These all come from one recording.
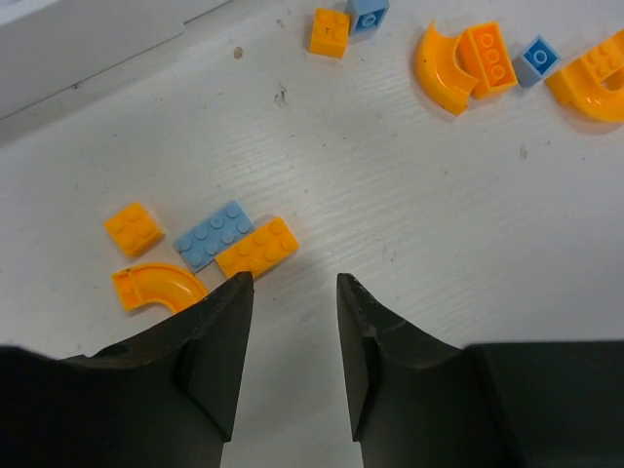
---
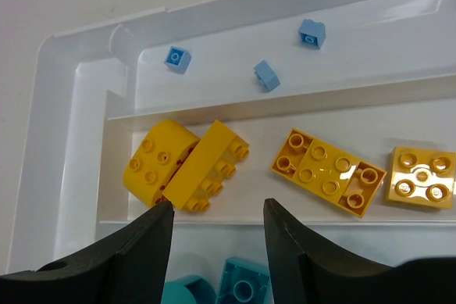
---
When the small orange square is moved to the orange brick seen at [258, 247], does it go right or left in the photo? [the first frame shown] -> right
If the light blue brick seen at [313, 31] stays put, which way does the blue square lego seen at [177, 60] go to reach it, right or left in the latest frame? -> right
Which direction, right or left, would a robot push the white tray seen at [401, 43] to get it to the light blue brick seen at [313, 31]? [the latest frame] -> left
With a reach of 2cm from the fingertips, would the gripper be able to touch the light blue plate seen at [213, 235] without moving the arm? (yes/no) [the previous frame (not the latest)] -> No
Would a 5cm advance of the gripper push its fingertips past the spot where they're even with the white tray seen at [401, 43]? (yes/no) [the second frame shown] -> No
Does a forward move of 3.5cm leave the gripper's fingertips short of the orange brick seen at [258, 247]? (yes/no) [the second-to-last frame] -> No
